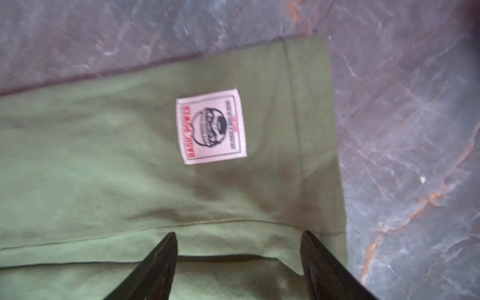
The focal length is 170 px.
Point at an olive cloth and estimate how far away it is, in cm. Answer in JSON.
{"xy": [99, 185], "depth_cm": 11.8}
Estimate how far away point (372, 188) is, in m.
0.114
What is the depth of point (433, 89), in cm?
10.6
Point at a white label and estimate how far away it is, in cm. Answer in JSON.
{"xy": [210, 129], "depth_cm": 11.7}
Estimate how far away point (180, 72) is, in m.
0.119
